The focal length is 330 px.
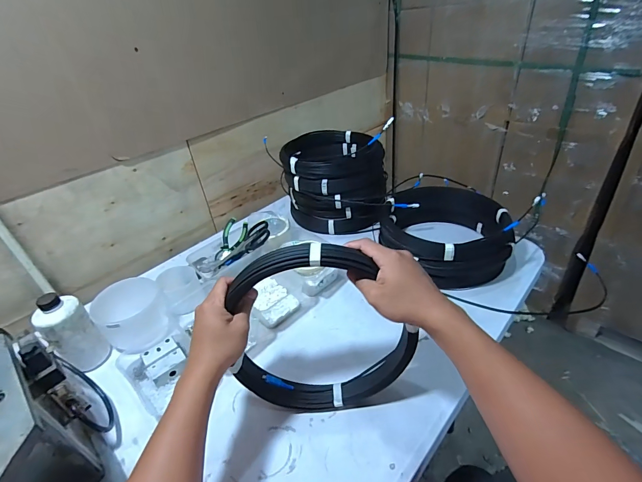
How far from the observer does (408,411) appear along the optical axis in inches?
20.08

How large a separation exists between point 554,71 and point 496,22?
0.24 m

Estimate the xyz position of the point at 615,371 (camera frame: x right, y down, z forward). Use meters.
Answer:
(1.060, 0.469, 1.197)

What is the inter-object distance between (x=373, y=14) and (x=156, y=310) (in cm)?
128.6

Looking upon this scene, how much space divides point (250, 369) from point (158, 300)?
27.3 centimetres

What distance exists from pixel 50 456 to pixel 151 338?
0.26 m

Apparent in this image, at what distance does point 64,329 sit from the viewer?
1.867 feet

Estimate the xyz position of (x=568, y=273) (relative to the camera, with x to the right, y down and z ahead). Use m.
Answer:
(0.964, 0.128, 1.295)

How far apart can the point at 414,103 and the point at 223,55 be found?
33.16 inches

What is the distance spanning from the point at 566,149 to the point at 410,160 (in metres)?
0.62

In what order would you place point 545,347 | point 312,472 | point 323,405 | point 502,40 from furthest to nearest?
1. point 545,347
2. point 502,40
3. point 323,405
4. point 312,472

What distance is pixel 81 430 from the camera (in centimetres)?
50.1

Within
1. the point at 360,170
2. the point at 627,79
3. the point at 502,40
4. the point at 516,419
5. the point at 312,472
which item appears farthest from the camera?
the point at 502,40

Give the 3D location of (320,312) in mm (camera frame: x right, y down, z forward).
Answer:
(-1, 149, 694)

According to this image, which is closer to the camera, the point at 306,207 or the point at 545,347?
the point at 306,207

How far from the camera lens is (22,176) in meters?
0.69

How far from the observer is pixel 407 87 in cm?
142.4

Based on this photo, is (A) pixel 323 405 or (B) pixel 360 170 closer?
(A) pixel 323 405

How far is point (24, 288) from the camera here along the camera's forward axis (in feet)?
2.54

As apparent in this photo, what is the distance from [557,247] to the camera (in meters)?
1.28

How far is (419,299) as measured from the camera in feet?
1.25

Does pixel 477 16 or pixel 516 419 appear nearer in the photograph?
pixel 516 419

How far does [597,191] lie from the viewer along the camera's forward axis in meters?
1.10
